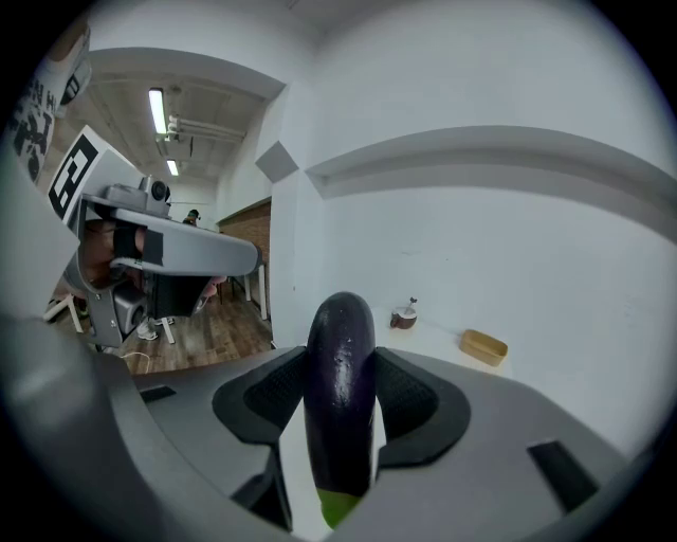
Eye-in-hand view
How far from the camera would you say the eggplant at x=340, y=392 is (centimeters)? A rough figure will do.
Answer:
about 8 centimeters
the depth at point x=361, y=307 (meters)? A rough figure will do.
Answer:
about 0.12 meters
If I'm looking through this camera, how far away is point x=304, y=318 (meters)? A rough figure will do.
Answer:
about 1.10 meters
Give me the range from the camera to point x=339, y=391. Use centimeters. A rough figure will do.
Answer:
about 8 centimeters
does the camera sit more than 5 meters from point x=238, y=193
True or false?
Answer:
false
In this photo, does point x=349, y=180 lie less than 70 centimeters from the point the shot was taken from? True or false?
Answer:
false
